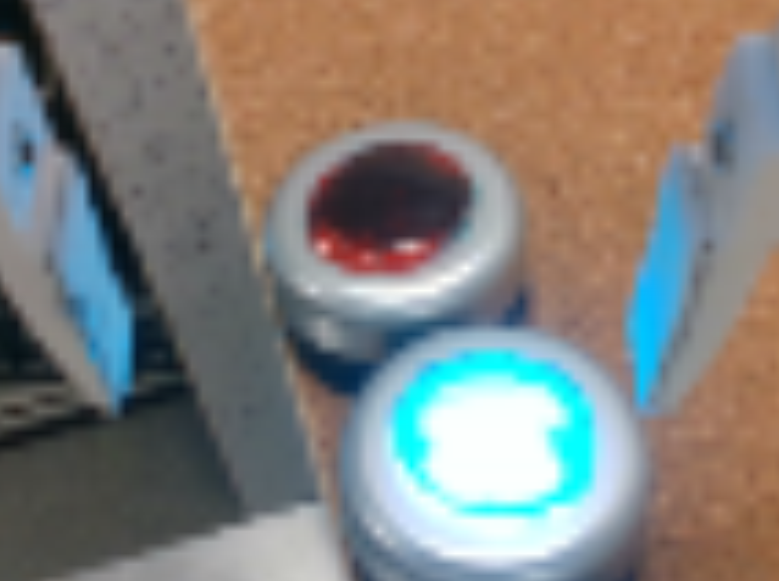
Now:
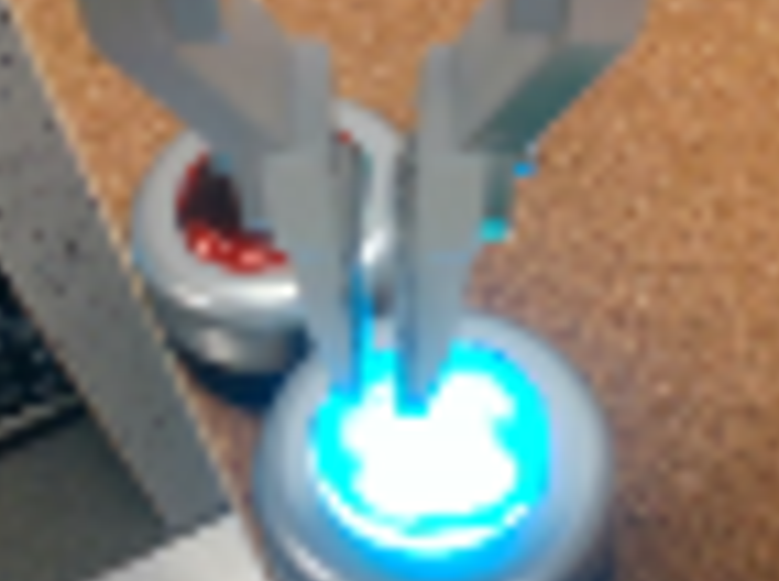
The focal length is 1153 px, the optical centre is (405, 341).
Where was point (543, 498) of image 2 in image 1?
[582, 500]
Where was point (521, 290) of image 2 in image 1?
[598, 324]
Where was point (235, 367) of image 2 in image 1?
[338, 355]
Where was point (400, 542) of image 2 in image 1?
[454, 518]
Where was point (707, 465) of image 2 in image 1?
[738, 503]
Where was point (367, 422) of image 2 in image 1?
[442, 413]
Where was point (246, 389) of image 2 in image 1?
[341, 375]
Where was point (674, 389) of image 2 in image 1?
[721, 431]
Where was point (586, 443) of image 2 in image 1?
[627, 461]
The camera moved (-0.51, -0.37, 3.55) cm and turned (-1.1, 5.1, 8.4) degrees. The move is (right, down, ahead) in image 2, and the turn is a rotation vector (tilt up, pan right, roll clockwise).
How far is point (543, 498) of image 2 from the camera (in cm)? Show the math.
Same point in image 1: (582, 500)
Lens distortion: small
Without the rotation = (582, 500) rotated by (1.1, -5.1, -8.4) degrees = (498, 456)
Parallax in x = 498 - 543 = -45 px
Pixels from centre = 498 - 405 = 93 px
Depth = (focal length × move right - pixels from centre × move ahead) / parallax = (1153 × (-0.51) - 93 × 3.55) / (-45) = (-588.03 - 330.15) / (-45) = -918.18 / (-45) = 20.4 cm
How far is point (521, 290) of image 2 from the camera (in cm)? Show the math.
Same point in image 1: (598, 324)
Lens distortion: small
Without the rotation = (598, 324) rotated by (1.1, -5.1, -8.4) degrees = (488, 282)
Parallax in x = 488 - 521 = -33 px
Pixels from centre = 488 - 405 = 83 px
Depth = (focal length × move right - pixels from centre × move ahead) / parallax = (1153 × (-0.51) - 83 × 3.55) / (-33) = (-588.03 - 294.65) / (-33) = -882.68 / (-33) = 26.7 cm
